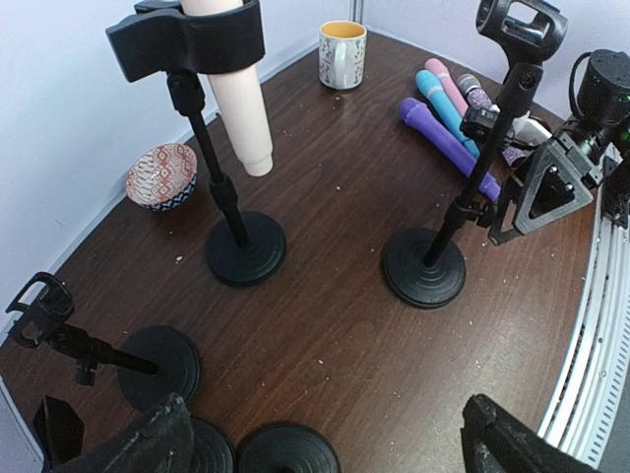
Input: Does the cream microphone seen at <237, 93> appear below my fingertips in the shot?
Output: No.
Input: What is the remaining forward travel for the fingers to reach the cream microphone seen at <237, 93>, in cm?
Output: 15.5 cm.
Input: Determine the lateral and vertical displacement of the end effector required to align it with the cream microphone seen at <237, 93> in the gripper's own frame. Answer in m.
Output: Left by 0.059 m; up by 0.097 m.
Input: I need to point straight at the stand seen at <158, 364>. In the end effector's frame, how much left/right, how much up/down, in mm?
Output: Left by 199 mm; down by 182 mm.
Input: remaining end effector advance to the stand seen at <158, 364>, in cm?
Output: 19.2 cm.
